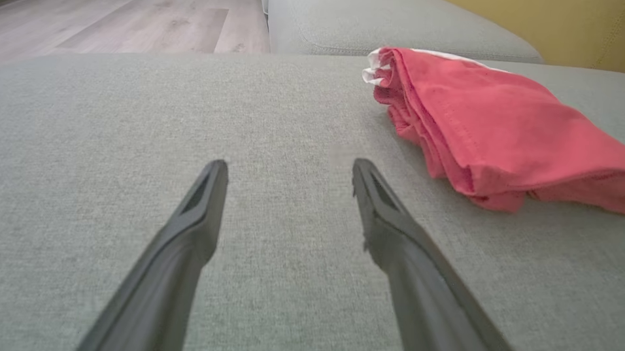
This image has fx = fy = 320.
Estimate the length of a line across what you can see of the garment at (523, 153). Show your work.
Physical span: about 19.7 cm
Opposite edges: (371, 58), (619, 213)
Span in pixels = sqrt((619 - 371)^2 + (213 - 58)^2) = 292 px
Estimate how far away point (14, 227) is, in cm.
17.4
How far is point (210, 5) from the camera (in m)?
2.297
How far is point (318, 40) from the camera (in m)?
0.638
